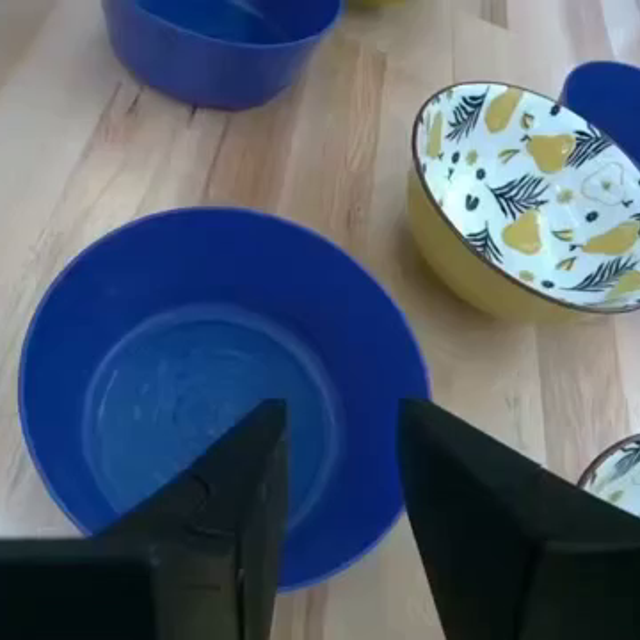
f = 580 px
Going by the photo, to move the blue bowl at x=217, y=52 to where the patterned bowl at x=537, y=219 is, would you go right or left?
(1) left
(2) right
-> 2
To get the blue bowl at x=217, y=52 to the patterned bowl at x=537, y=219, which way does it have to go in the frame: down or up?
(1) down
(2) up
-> 1
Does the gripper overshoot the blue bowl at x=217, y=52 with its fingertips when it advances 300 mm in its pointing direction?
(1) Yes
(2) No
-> 1
